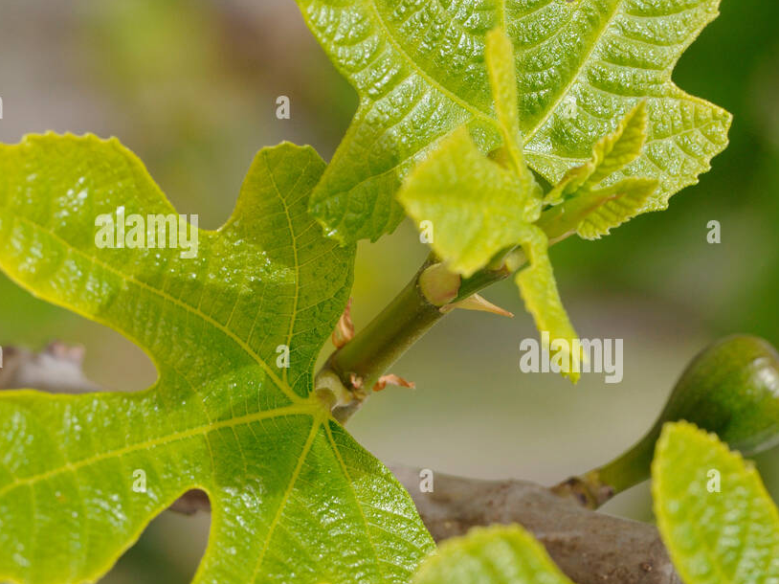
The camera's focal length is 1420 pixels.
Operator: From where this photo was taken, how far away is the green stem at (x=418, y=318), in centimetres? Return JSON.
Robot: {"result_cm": 18.0}
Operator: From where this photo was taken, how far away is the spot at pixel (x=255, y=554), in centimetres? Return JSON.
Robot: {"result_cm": 17.6}
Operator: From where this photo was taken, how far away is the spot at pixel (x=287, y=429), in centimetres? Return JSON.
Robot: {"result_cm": 18.4}
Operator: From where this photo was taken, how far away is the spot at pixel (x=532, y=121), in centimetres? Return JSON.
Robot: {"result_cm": 18.4}
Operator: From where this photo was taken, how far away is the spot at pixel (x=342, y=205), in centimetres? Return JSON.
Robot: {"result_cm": 17.2}
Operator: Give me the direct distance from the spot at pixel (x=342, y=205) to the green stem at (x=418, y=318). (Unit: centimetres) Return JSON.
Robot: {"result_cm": 1.8}
